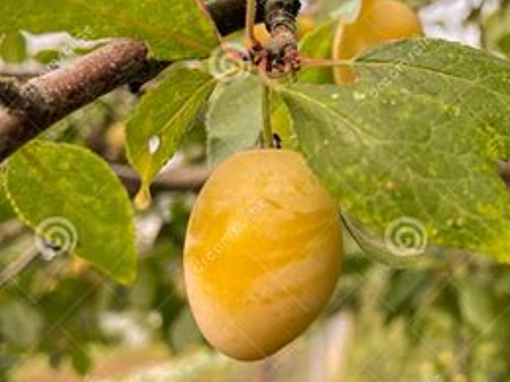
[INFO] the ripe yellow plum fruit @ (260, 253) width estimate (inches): 1.2
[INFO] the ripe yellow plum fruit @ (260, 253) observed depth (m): 0.330
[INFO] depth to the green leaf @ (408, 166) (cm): 30.4
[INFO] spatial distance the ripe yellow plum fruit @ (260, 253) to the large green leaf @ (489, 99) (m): 0.055
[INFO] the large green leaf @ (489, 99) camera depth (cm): 32.3
